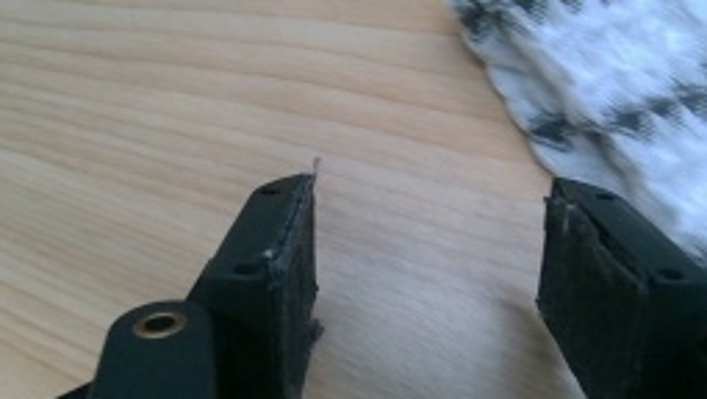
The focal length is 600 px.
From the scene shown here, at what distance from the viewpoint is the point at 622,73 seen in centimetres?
12.8

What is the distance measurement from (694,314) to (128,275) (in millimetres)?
98

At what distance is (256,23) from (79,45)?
45mm

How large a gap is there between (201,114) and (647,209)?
9.9 cm

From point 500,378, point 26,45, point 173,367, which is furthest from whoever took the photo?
point 26,45

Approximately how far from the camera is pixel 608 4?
0.137m

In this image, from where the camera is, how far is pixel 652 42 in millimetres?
132

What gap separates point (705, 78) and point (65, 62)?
15.0cm

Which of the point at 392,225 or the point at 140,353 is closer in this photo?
the point at 140,353

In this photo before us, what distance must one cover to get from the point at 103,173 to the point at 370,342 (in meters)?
0.070

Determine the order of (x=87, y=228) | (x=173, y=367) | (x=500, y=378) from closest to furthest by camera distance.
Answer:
(x=173, y=367), (x=500, y=378), (x=87, y=228)

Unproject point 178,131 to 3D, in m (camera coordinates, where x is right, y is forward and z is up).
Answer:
(-0.039, 0.139, 0.015)

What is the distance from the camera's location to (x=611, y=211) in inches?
3.28

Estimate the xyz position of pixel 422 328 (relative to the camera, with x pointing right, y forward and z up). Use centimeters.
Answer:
(1.3, 11.1, -2.4)

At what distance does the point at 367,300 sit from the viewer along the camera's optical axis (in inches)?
4.50

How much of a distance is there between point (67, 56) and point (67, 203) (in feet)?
0.149

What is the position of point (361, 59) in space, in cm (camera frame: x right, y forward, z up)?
(0.2, 14.9, 3.4)

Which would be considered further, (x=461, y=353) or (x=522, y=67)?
(x=522, y=67)

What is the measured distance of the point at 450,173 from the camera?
5.10 inches

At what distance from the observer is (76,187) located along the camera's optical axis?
13.2cm

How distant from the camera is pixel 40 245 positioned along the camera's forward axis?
0.124 meters

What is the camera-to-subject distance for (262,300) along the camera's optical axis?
0.070 metres

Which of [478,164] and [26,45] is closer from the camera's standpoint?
[478,164]
